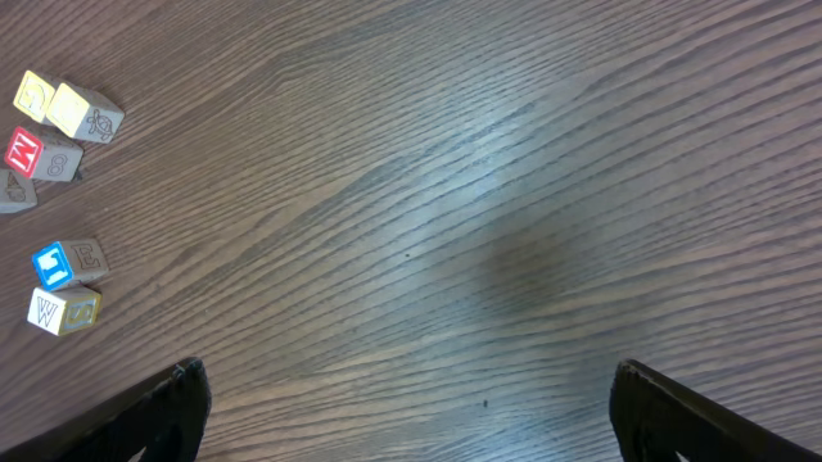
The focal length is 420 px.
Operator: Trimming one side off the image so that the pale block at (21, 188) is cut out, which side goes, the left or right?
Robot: left
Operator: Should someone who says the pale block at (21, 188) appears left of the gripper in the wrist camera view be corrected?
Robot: no
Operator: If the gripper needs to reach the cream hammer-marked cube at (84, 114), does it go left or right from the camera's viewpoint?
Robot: left
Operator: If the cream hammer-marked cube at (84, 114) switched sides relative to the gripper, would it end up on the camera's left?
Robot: no
